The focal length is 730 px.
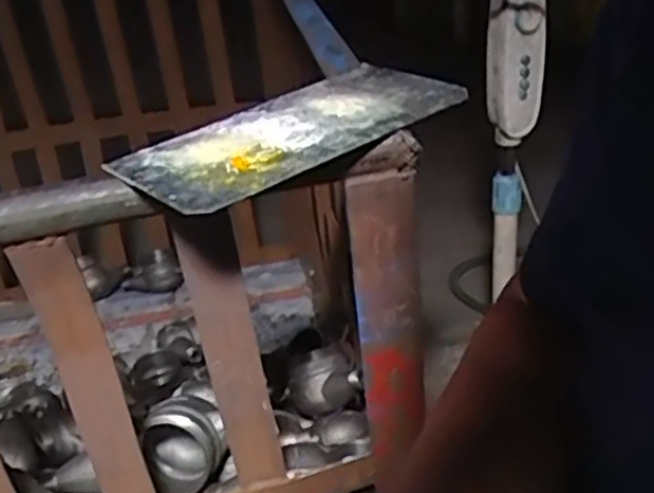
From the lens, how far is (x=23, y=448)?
956 millimetres

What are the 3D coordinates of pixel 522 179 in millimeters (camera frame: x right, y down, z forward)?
(304, -104, 1141)

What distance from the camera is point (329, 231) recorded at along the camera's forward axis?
3.554ft

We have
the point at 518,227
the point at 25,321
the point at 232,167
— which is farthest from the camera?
the point at 25,321

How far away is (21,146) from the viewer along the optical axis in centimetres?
150.8

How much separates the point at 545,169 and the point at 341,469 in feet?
2.291

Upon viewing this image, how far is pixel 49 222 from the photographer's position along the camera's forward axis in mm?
457

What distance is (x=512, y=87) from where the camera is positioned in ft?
3.329

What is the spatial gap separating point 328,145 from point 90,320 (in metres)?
0.218

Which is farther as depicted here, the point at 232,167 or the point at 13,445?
the point at 13,445

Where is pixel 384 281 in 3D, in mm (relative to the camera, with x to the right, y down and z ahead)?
(41, 25, 526)

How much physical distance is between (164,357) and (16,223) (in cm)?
84.1

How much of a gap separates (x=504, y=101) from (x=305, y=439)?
55.5cm

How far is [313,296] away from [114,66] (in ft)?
2.032

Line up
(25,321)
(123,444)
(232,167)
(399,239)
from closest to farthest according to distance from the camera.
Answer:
1. (232,167)
2. (399,239)
3. (123,444)
4. (25,321)

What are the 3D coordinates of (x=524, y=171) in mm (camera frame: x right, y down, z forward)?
(306, -115, 1137)

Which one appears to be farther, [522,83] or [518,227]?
[518,227]

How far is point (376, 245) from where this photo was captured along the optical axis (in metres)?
0.508

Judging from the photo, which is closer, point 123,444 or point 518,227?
point 123,444

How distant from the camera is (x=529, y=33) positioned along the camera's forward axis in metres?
0.979

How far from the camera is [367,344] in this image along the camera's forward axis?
561mm

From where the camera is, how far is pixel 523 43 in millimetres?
986

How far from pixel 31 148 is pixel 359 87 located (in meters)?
1.181
